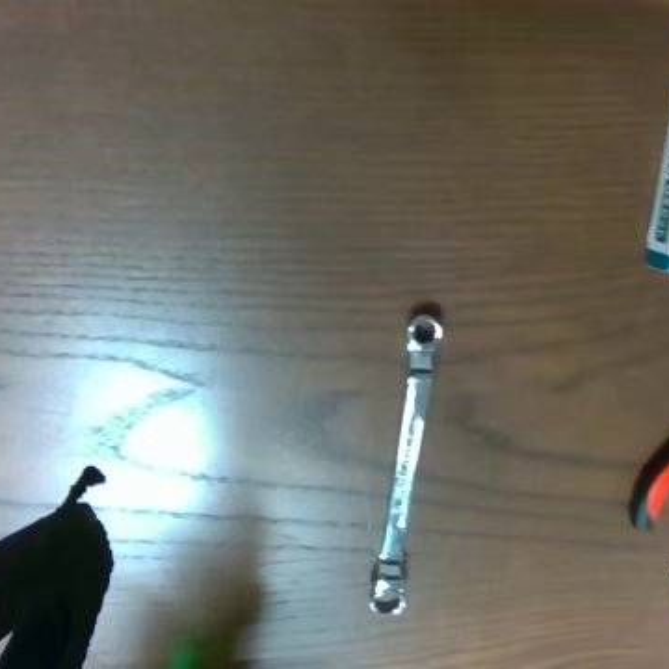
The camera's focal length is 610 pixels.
Would the polished steel wrench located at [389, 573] remain out ahead of the end effector after it moves 0.07 m forward? Answer in JSON.

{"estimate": true}

